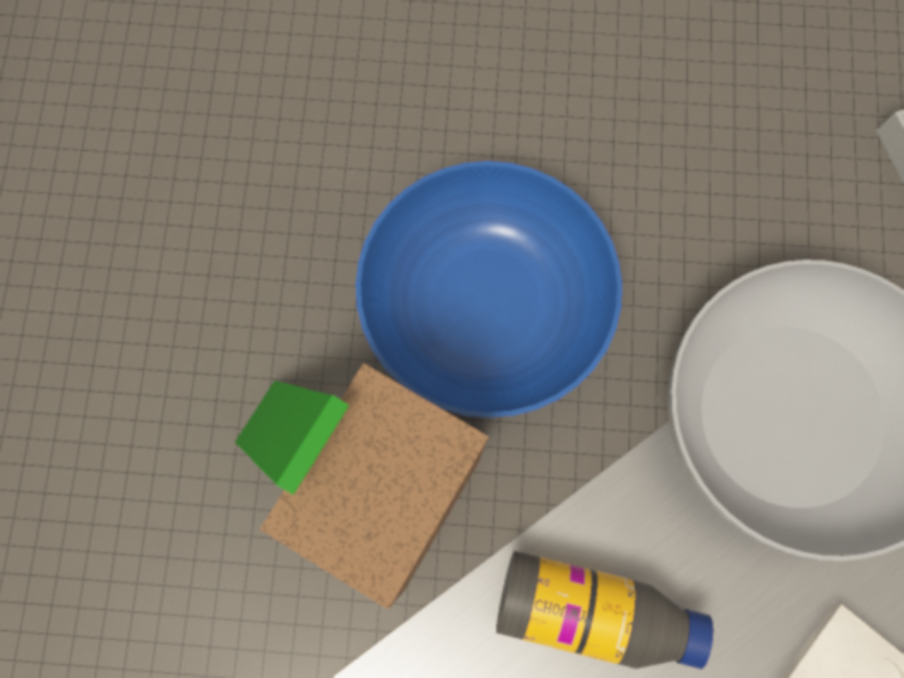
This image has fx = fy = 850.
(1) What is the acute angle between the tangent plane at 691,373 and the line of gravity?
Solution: 50 deg
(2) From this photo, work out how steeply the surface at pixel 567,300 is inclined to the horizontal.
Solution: 33 deg
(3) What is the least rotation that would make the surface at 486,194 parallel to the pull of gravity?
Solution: 42 deg
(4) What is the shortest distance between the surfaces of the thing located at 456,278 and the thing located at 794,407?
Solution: 0.04 metres
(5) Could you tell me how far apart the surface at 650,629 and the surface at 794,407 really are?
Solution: 0.17 metres
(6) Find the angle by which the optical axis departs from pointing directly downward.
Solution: 13 deg
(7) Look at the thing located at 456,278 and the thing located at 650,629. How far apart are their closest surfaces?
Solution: 0.08 metres
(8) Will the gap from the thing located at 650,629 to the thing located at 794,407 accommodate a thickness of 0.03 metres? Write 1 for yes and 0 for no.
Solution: 1
